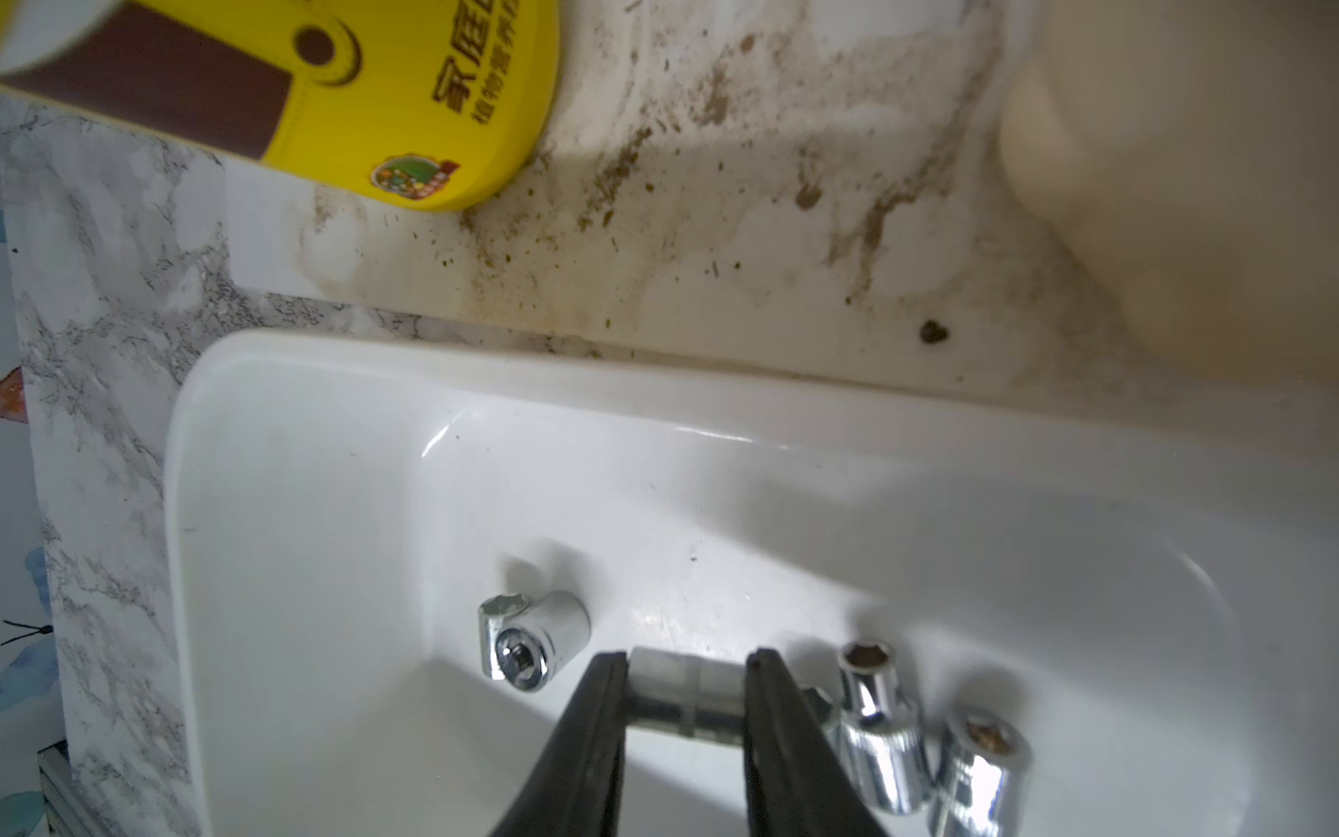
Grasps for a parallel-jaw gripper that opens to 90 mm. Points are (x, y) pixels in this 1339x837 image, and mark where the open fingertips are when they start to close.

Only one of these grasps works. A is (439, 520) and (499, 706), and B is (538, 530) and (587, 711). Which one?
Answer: B

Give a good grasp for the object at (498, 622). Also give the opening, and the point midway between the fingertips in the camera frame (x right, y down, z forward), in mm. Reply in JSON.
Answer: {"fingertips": [[522, 557], [559, 687]], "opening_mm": 42, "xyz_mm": [-41, 62, 149]}

